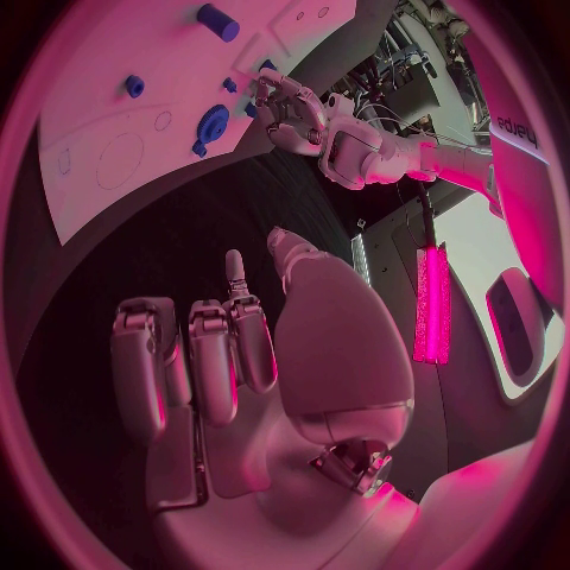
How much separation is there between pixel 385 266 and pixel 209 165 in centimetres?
213.8

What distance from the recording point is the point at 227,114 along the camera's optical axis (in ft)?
0.658

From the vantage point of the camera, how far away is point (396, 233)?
6.226ft

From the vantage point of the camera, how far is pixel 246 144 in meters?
0.414

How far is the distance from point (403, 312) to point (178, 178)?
1.919 metres

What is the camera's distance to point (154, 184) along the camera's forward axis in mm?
216

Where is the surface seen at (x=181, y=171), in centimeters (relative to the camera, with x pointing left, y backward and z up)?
(20.5, -26.0, 18.7)

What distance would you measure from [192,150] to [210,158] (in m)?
0.113

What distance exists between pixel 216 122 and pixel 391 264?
2190 millimetres

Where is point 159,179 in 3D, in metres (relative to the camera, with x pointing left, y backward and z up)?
(0.222, -0.219, 0.154)

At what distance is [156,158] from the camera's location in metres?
0.161

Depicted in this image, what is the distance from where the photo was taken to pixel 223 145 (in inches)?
11.95

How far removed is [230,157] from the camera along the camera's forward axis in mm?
410

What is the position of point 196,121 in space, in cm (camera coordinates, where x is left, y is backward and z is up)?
(12.9, -17.5, 20.0)

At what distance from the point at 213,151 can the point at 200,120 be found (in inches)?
4.55

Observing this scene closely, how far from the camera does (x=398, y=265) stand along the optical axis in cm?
167.7

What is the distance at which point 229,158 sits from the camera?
0.408m
